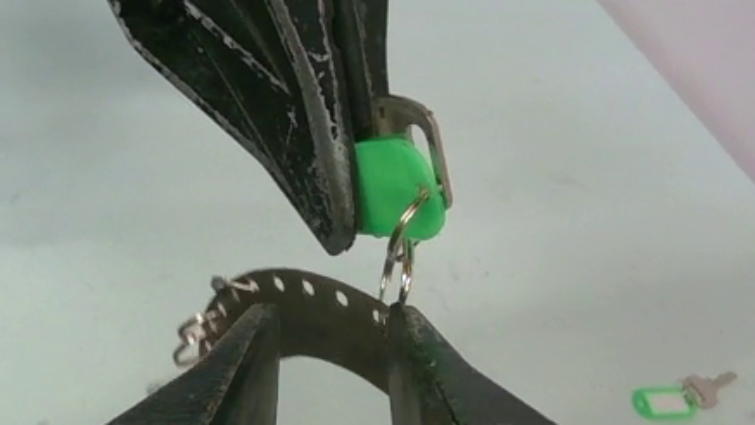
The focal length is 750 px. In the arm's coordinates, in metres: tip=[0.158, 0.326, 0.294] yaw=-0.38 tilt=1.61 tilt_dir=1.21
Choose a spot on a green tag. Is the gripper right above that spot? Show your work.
Green tag: pixel (393, 163)
Where the gripper would land: below the image
Error right in the image ≈ 0.008 m
Error up in the image ≈ 0.030 m
Image right, in the arm's axes = (cos(yaw), sin(yaw)) = (cos(-0.38), sin(-0.38)) = (0.929, -0.371)
Image up, in the arm's axes = (-sin(yaw), cos(yaw)) = (0.371, 0.929)
Move = error right × image right + error up × image up = 0.008 × (0.929, -0.371) + 0.030 × (0.371, 0.929) = (0.019, 0.025) m
Goal = tip + move = (0.158, 0.326) + (0.019, 0.025) = (0.177, 0.351) m
Distance to move = √(0.019² + 0.025²) = 0.031 m
Lined up (within 0.02 m)? 0.031 ≥ 0.02, so no
